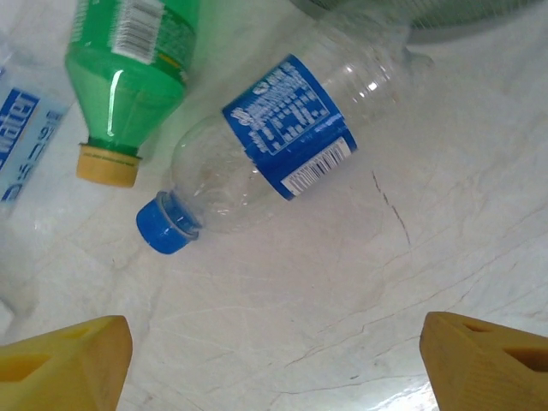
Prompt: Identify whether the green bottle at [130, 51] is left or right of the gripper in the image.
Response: left

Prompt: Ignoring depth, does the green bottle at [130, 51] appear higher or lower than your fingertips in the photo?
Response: higher

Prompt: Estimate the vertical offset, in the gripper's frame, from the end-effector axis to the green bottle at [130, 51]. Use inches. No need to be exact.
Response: 3 in up

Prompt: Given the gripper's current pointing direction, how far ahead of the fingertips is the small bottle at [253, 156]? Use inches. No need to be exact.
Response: 3 in

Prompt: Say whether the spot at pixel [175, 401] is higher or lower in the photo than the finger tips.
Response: lower

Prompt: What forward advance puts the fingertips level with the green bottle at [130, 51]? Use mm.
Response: 105 mm

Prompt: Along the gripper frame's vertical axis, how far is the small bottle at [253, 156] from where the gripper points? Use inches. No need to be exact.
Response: 1 in up

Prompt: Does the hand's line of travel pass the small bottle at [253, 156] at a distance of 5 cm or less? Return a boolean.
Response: true

